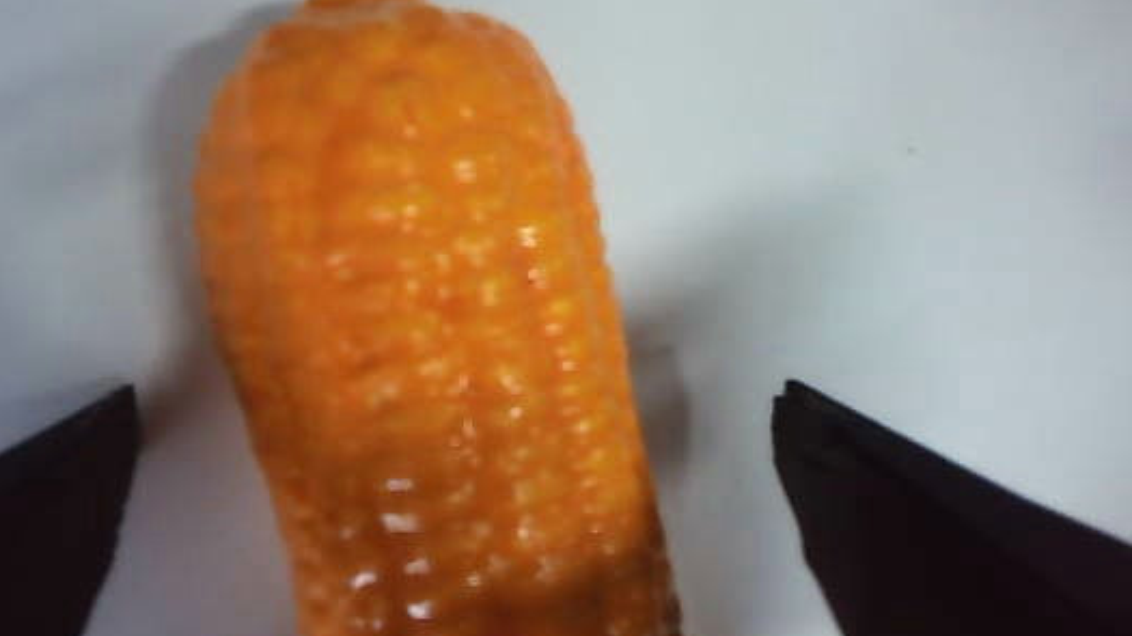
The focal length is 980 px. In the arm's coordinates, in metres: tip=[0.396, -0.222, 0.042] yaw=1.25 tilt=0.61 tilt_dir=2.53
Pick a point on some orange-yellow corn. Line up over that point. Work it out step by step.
Orange-yellow corn: at (443, 417)
Spot straight below the gripper: (457, 419)
Error right in the picture ≈ -0.007 m
Error up in the picture ≈ 0.000 m
Picture right, in the arm's axes = (cos(yaw), sin(yaw)) = (cos(1.25), sin(1.25)) = (0.315, 0.949)
Picture up, in the arm's axes = (-sin(yaw), cos(yaw)) = (-0.949, 0.315)
Move = error right × picture right + error up × picture up = -0.007 × (0.315, 0.949) + 0.000 × (-0.949, 0.315) = (-0.002, -0.007) m
New position = tip + move = (0.396, -0.222) + (-0.002, -0.007) = (0.394, -0.229) m
Length of the move = √((-0.002)² + (-0.007)²) = 0.007 m
Lined up already (within 0.02 m)? 0.007 < 0.02, so yes
